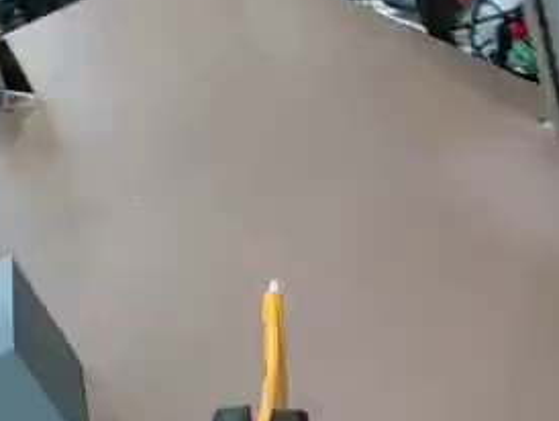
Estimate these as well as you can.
1. Looking at this photo, what's the depth of the spot at x=225, y=176? Measure in centimetres. Leave out the unit.
60.9
2. Looking at this photo, what's the depth of the spot at x=525, y=166? Measure in centimetres. Leave out the unit.
47.2
3. Looking at this photo, what's the depth of the spot at x=402, y=217? Measure in centimetres. Leave out the unit.
47.4
